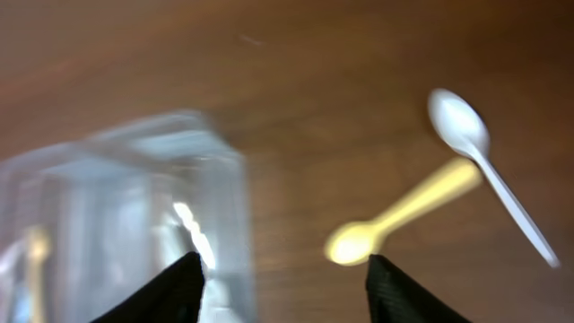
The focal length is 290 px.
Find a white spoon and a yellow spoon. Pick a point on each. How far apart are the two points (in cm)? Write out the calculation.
White spoon: pixel (459, 126), depth ≈ 27.0 cm
Yellow spoon: pixel (355, 239), depth ≈ 27.7 cm
Difference in the image plane ≈ 14.4 cm
Depth difference = 27.7 − 27.0 = 0.7 cm
Total distance = √(difference in the image plane² + depth difference²) = √(14.4² + 0.7²) = 14.4 cm
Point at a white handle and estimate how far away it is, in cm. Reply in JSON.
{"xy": [525, 222], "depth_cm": 24.8}
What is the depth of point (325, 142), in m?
0.314
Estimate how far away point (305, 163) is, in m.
0.315
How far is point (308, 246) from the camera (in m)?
0.295
